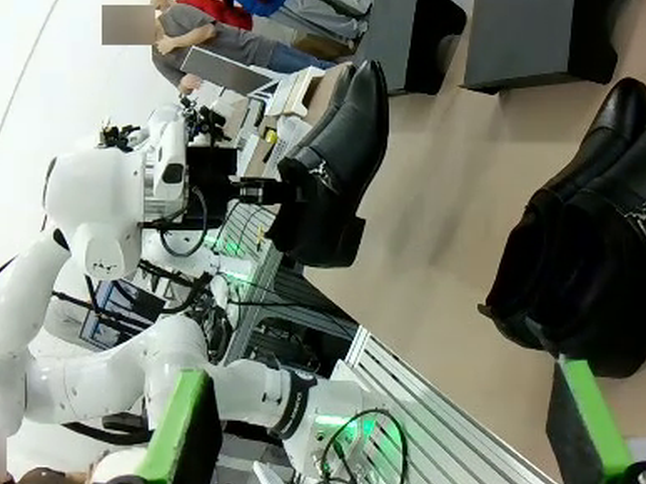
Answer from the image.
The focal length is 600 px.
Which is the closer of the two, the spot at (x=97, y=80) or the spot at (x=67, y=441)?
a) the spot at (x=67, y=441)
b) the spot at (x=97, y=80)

a

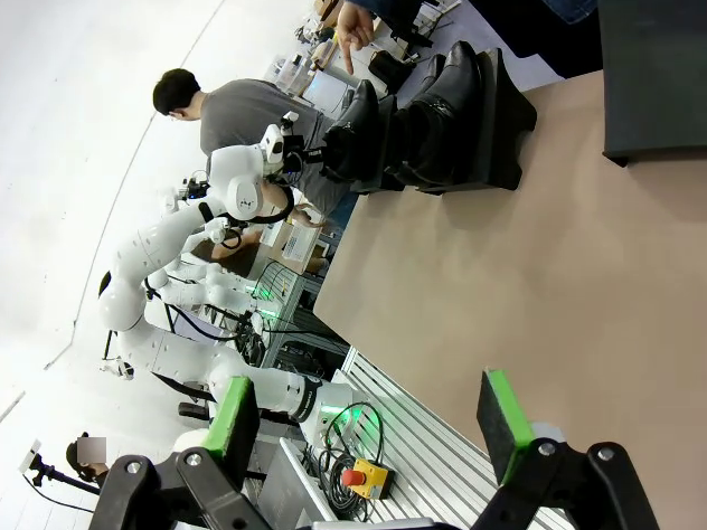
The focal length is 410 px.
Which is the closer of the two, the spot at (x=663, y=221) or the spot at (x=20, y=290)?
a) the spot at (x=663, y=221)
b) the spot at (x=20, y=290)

a

